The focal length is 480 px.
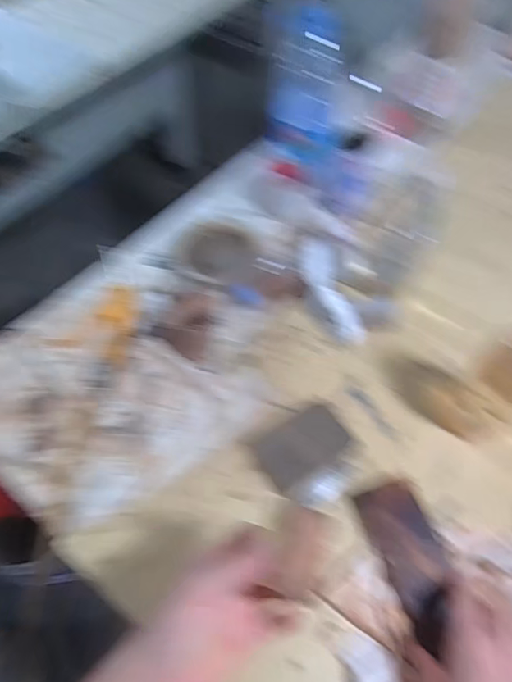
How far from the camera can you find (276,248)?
2.322 ft

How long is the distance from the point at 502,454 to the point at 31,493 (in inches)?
21.12

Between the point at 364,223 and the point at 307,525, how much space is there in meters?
0.54

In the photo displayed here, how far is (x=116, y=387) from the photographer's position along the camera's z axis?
60.4cm

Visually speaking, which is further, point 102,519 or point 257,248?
point 257,248

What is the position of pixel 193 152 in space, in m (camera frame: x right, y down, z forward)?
(-0.287, -0.865, 2.212)

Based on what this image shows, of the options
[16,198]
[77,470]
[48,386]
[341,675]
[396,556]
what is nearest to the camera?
[341,675]

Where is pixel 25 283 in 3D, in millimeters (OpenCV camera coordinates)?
(-752, -189, 1580)

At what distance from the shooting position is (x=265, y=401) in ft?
1.93

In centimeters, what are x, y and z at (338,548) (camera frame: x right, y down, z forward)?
(8.4, 21.3, 49.4)

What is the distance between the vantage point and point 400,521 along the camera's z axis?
1.658 ft

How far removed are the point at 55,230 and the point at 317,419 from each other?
4.754ft

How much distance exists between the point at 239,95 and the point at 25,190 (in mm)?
1117

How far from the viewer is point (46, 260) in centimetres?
166.5

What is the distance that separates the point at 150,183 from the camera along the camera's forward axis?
7.026ft

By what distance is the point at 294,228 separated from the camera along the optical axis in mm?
764

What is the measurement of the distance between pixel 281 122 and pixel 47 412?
58.7 centimetres

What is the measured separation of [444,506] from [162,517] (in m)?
0.30

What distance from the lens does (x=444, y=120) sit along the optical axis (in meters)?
0.89

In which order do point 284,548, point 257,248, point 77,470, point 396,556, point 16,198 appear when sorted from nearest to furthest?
point 284,548 < point 396,556 < point 77,470 < point 257,248 < point 16,198

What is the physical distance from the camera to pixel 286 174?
80.2 centimetres

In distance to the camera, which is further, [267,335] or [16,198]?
[16,198]

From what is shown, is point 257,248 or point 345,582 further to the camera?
point 257,248
